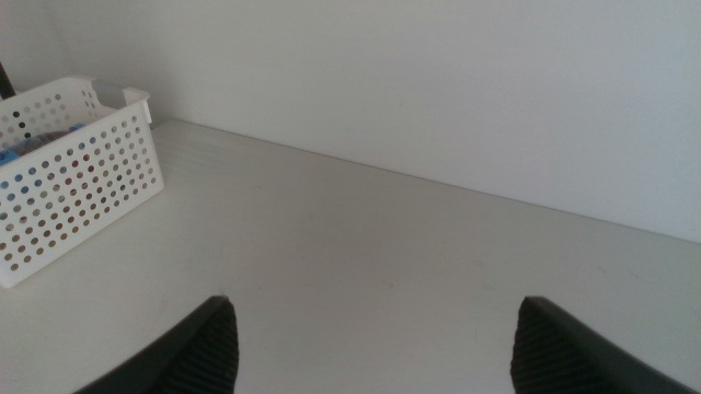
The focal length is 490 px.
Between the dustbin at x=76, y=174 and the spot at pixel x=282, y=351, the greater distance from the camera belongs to the dustbin at x=76, y=174.
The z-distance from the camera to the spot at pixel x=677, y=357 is 441mm.
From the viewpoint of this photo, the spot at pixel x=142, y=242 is 635mm away.
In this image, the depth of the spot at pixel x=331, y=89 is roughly 698mm.
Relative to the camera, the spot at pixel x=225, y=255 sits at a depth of 605mm.
